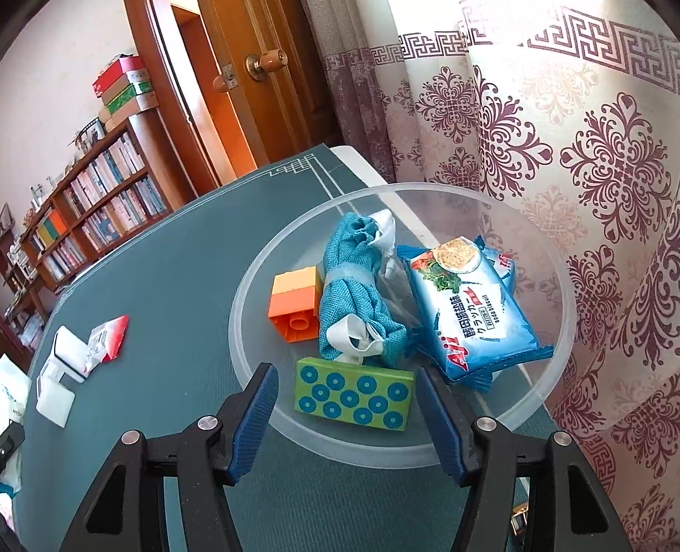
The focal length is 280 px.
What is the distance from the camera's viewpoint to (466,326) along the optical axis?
0.379 feet

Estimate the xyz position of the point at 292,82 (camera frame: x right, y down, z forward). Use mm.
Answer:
(-131, -528, 616)

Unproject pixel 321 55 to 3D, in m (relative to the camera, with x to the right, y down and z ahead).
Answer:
(-0.059, -0.675, 0.652)

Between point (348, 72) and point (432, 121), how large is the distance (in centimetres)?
38.9

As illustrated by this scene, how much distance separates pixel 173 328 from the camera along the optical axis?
0.783ft

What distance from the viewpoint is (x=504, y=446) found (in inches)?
2.28

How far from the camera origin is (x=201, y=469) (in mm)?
52

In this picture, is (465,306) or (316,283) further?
(316,283)

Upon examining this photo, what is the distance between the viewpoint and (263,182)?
44.1 centimetres

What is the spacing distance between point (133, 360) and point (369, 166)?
0.387 meters

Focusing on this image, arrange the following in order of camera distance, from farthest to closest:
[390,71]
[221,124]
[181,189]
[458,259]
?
[221,124], [181,189], [390,71], [458,259]

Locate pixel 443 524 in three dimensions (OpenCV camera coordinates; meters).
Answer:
(0.050, 0.118, 0.087)

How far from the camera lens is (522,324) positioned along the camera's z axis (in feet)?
0.346

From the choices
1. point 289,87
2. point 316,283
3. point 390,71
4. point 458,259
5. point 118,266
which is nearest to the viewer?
point 458,259

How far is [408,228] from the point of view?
0.248 meters

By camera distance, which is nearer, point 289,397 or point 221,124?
point 289,397

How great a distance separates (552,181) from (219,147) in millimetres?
1558

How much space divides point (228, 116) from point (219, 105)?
12.2 cm

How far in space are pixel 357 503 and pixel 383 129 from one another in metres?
0.816

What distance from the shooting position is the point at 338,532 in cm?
9.5

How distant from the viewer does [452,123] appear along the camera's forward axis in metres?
0.414

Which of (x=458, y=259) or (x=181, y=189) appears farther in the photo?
(x=181, y=189)

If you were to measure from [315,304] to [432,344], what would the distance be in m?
0.077
